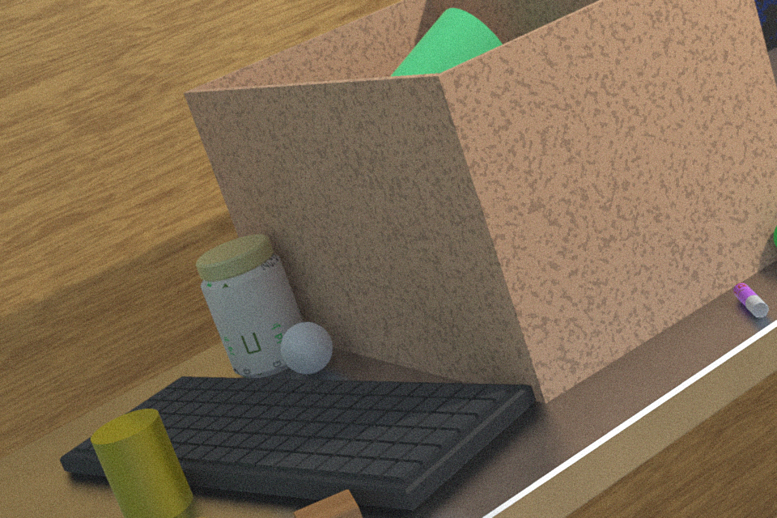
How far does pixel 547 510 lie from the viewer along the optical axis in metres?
0.797

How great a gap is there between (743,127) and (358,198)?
0.268 meters

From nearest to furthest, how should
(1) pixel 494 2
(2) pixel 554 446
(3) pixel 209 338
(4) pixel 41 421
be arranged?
(2) pixel 554 446 → (1) pixel 494 2 → (4) pixel 41 421 → (3) pixel 209 338

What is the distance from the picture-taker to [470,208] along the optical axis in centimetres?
86.3

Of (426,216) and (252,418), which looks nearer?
(426,216)

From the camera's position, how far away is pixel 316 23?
152.1 cm

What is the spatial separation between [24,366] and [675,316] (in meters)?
0.699

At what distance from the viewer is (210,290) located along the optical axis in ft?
3.588

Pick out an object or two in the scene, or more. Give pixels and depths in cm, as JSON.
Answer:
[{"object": "keyboard", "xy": [325, 435], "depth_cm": 91.4}, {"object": "cylinder", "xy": [142, 465], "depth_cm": 90.0}]

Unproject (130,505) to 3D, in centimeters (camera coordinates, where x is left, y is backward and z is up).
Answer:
(16.7, -90.9, -16.0)

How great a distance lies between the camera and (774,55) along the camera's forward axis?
5.102 ft

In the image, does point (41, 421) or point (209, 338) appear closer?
point (41, 421)

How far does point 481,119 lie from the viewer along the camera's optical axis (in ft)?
2.781

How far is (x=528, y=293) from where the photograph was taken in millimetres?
876

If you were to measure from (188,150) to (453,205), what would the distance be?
0.628m

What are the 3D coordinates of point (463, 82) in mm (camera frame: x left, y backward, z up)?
(-45, -839, 105)

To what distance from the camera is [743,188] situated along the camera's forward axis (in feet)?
3.167

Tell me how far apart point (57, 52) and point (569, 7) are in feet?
1.744
